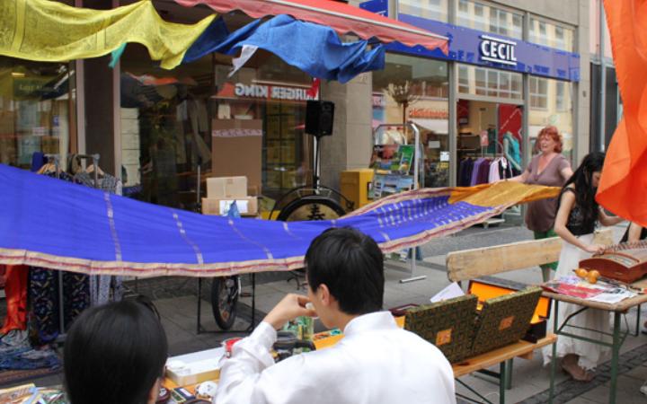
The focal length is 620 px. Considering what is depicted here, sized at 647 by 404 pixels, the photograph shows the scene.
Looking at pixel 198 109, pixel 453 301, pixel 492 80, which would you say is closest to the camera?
pixel 453 301

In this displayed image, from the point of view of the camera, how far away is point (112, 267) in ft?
11.2

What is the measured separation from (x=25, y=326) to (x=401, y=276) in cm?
482

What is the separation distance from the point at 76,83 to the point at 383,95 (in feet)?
17.7

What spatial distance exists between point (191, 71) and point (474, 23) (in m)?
6.19

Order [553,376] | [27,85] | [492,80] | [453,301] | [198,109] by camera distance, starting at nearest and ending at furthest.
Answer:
[453,301] < [553,376] < [27,85] < [198,109] < [492,80]

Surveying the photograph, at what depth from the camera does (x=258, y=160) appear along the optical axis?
9.34m

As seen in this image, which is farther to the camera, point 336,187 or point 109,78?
point 336,187

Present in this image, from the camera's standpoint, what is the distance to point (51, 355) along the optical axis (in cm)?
503

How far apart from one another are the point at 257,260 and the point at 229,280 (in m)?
2.10

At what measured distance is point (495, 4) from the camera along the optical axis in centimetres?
1266

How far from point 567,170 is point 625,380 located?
2252 mm

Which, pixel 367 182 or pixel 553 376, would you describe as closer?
pixel 553 376

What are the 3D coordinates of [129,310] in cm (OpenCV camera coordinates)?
(-44, 24, 139)

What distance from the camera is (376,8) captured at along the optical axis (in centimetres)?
974

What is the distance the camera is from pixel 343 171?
9852 millimetres

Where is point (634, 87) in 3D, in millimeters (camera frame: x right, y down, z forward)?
(1587, -584, 3141)

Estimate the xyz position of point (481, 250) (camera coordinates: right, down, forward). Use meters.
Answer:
(1.31, 0.40, 5.14)

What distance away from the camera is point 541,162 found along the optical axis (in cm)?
654

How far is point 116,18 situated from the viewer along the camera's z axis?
16.5ft

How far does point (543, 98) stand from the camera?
14109 millimetres

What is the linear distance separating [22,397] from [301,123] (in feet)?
25.4
